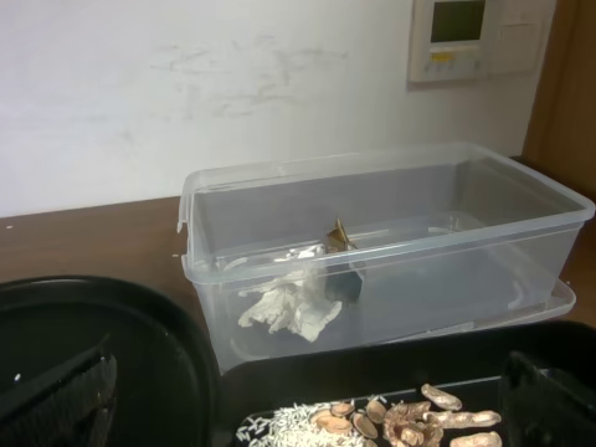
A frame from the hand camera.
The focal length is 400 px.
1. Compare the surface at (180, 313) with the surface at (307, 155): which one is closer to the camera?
the surface at (180, 313)
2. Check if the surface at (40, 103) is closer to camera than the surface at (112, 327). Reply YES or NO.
NO
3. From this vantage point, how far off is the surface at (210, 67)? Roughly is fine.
about 553 mm
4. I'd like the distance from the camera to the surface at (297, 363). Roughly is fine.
about 278 mm
